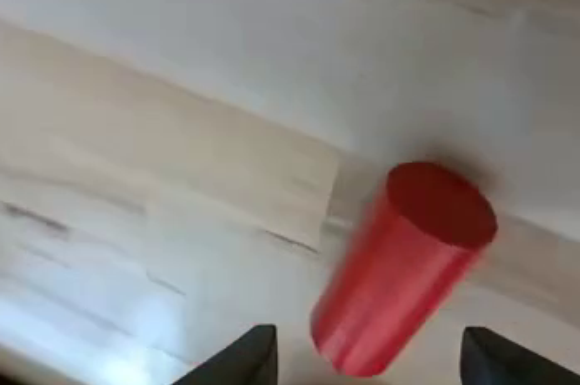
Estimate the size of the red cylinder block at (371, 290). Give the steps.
True size ≈ 6.0 cm
Opposite edges: (320, 353), (462, 180)
Size in pixels = sqrt((462 - 320)^2 + (353 - 180)^2) = 224 px
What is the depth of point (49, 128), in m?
0.187
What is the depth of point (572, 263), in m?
0.144
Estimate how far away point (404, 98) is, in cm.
13.3
